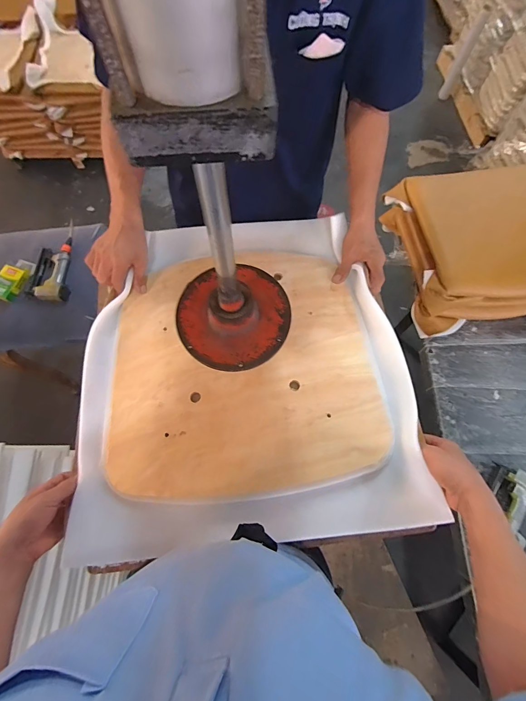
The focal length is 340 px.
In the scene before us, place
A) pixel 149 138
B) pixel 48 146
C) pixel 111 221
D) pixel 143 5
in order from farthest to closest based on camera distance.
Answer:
pixel 48 146 > pixel 111 221 > pixel 149 138 > pixel 143 5

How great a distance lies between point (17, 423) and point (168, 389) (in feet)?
4.783

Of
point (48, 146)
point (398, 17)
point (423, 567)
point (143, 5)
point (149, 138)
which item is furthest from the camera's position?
point (48, 146)

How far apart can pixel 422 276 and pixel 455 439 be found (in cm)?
48.1

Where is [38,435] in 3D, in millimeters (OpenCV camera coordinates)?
(-1069, 405, 1608)

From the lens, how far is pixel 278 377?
575 millimetres

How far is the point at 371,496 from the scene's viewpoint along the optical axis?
1.773ft

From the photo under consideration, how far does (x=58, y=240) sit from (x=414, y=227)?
1.202m

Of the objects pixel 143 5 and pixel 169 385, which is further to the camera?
pixel 169 385

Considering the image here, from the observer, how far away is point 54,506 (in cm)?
50.5

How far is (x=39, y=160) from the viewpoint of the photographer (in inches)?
86.64

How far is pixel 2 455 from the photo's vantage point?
68.2 centimetres

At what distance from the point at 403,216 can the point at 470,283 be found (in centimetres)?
34.5

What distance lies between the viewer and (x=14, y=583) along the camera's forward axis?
44.6 cm

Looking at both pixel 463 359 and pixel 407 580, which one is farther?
pixel 407 580

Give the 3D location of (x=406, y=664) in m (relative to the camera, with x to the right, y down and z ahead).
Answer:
(0.489, 1.075, 1.155)

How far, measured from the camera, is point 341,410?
572 millimetres

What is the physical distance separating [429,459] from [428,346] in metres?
0.612

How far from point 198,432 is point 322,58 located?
562 mm

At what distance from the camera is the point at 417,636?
118.1 cm

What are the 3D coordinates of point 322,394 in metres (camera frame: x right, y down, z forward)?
(0.101, 0.075, 0.579)

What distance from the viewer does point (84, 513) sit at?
51.9 centimetres

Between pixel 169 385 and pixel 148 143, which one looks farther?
pixel 169 385
